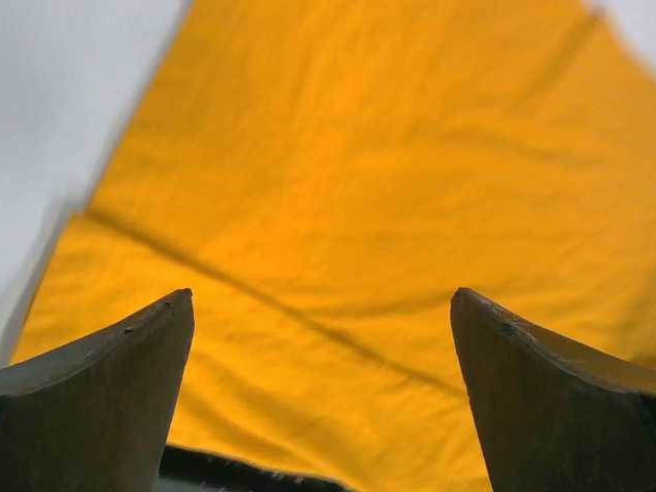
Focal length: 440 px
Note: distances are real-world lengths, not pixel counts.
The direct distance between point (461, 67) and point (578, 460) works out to 9 inches.
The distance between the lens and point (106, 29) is 8 inches.
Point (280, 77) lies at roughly 9 inches from the camera.
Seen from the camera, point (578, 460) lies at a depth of 3 inches.
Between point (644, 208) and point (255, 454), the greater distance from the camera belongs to point (644, 208).
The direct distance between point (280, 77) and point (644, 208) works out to 11 inches.
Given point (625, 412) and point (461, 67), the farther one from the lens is point (461, 67).
